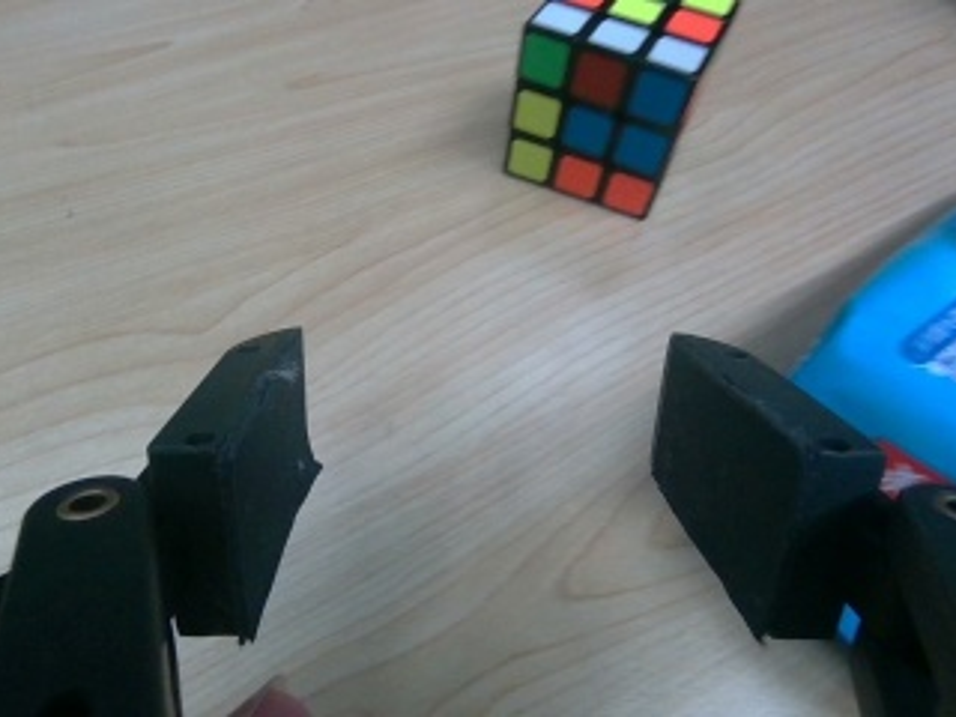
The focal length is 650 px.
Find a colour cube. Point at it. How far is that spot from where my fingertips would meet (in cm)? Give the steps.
Where the fingertips would meet: at (479, 402), depth ≈ 11.4 cm
Colour cube: at (616, 52), depth ≈ 19.3 cm
Ahead = object depth − fingertip depth = 19.3 − 11.4 = 7.9 cm
Right of the fingertips ≈ 4.8 cm
Down from the fingertips ≈ -9.9 cm
Total distance = √(ahead² + right² + down²) = √(7.9² + 4.8² + (-9.9)²) = 13.5 cm
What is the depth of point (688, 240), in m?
0.228
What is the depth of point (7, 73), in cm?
27.2
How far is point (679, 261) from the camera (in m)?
0.223
